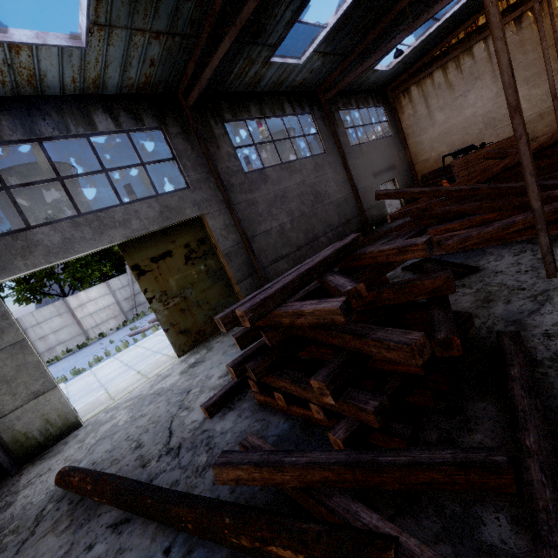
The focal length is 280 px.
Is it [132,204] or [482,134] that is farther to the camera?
[482,134]

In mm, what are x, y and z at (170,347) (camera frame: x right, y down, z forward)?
(-4185, 2639, 10758)

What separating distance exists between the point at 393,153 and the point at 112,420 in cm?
2060

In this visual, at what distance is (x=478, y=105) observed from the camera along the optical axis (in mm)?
16453

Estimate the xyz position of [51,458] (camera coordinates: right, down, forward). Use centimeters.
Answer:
(-487, 384, 598)

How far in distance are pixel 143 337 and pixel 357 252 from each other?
13.3 meters

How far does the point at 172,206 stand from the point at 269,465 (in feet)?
26.7

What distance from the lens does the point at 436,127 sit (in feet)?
60.0

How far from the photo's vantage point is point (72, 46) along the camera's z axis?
6.29 meters

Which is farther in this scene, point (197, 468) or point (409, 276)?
point (409, 276)

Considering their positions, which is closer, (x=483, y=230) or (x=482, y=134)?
(x=483, y=230)

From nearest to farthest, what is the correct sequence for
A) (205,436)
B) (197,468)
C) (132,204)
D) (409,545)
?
(409,545) < (197,468) < (205,436) < (132,204)

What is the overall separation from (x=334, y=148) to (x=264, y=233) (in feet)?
23.2

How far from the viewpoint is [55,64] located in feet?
21.4

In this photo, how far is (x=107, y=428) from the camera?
622 centimetres

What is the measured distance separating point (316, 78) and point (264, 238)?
8440 millimetres

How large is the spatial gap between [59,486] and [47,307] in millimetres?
19962

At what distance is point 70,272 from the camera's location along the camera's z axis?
22.6m

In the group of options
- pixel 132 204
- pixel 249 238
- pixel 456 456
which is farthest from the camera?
pixel 249 238

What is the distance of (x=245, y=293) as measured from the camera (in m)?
10.3

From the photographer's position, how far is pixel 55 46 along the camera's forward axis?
6.11 m

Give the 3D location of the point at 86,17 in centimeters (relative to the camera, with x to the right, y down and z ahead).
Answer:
(-403, -550, 586)

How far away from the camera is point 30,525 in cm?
423
